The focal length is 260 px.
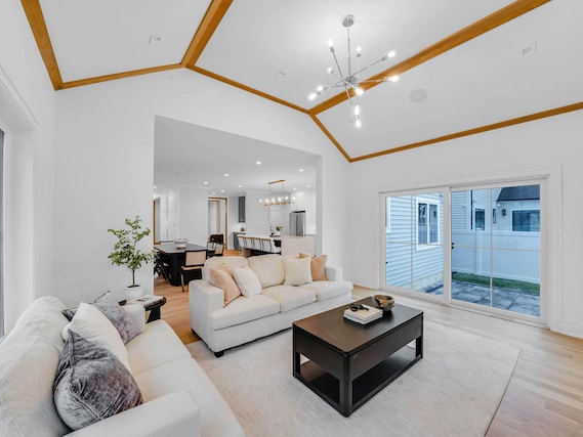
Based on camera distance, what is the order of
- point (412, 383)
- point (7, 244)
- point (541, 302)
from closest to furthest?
1. point (7, 244)
2. point (412, 383)
3. point (541, 302)

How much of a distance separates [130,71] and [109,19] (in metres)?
0.95

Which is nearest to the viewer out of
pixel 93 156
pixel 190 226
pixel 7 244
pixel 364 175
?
pixel 7 244

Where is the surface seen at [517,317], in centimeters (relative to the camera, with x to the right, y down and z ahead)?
(312, 137, 367)

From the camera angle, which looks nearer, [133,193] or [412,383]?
[412,383]

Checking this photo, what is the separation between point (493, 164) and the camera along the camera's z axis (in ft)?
12.4

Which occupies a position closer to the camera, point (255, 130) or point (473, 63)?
point (473, 63)

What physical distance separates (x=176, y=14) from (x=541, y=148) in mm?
4421

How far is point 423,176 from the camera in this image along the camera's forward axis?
4513 millimetres

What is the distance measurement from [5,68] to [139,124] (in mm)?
1701

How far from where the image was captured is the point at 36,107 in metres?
1.99

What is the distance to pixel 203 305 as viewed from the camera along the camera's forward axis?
280cm

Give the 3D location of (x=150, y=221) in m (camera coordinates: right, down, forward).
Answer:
(-1.67, 0.04, 3.08)

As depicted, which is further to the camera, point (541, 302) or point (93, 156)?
point (541, 302)

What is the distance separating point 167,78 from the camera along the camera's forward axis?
3.24m

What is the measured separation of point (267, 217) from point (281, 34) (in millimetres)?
9105

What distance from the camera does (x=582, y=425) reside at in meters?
1.82

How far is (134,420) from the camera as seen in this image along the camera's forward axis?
40.6 inches

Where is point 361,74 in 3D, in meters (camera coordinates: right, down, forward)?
(0.93, -1.93, 3.52)

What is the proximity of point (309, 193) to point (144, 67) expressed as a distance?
7972 mm

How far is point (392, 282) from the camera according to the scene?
5059 mm

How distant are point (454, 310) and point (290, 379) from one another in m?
3.04

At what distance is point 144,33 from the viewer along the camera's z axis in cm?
231
